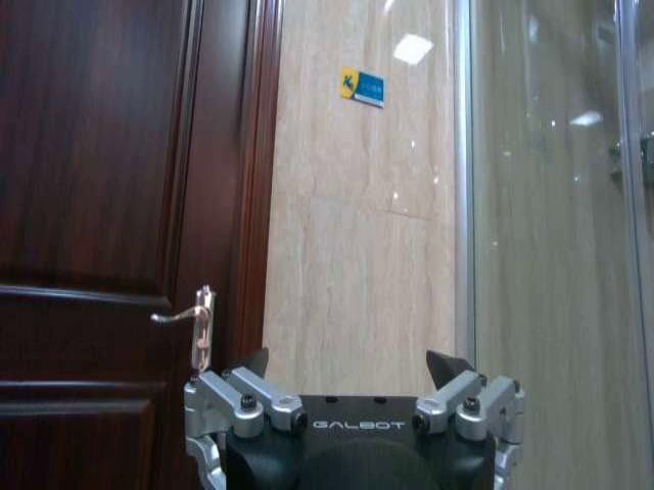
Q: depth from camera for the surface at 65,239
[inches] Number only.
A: 26.3
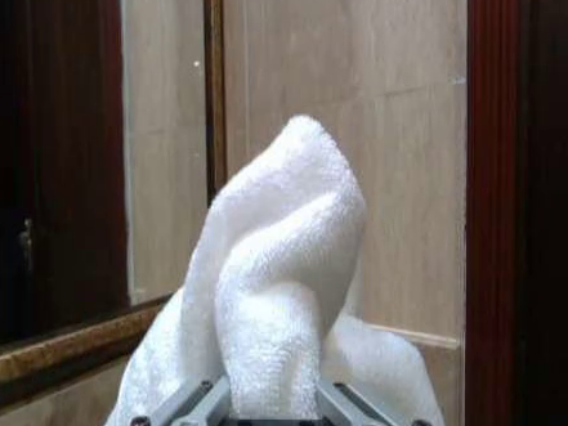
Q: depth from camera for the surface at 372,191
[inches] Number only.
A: 26.8
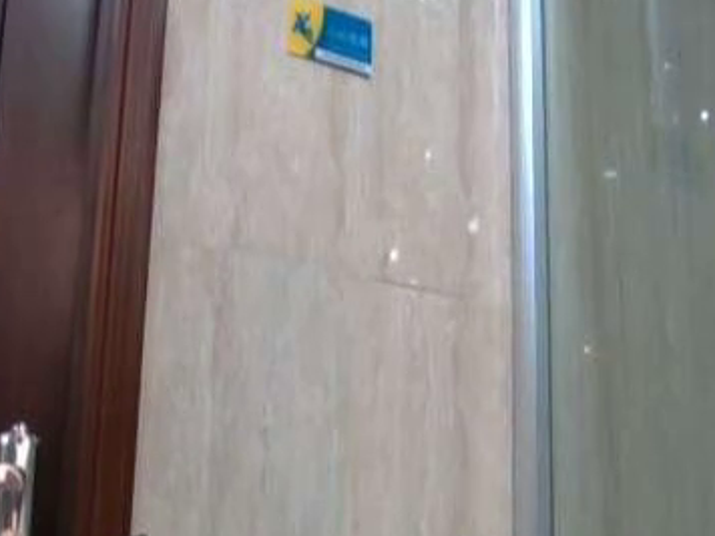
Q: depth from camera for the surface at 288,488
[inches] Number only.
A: 28.3
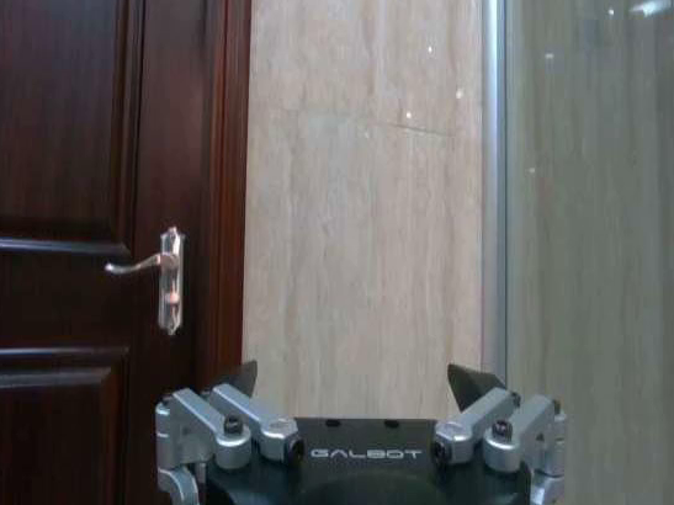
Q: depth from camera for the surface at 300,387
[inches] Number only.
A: 27.4
